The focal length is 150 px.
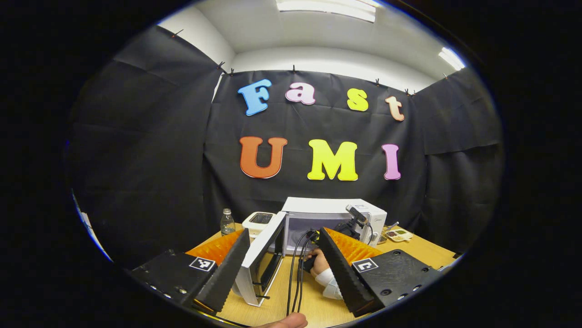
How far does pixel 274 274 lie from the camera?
1.129ft

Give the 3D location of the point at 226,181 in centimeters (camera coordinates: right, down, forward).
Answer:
(-38.6, 11.3, 84.4)

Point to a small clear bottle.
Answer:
(227, 222)

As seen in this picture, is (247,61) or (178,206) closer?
(178,206)

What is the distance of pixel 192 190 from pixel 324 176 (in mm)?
837

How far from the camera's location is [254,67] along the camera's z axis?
1.005 metres

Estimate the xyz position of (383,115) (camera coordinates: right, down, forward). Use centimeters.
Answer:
(74.4, -45.0, 90.4)

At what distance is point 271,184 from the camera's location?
0.872 m

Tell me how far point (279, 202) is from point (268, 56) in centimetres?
146.7

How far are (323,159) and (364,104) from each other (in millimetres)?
633

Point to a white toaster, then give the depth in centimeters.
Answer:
(258,221), 52.7 centimeters

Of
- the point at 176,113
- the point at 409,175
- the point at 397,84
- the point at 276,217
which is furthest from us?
the point at 397,84

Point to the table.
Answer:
[313, 305]

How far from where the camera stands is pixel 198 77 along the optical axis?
27.23 inches

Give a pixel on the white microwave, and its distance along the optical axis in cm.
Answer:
(334, 210), 48.1 cm

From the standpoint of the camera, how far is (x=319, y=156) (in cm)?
89.7

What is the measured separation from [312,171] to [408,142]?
0.847 meters

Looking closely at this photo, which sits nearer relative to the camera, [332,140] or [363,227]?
[363,227]

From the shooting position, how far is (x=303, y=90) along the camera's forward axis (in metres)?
0.963

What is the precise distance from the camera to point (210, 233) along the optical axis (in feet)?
2.724

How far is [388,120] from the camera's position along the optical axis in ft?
2.924
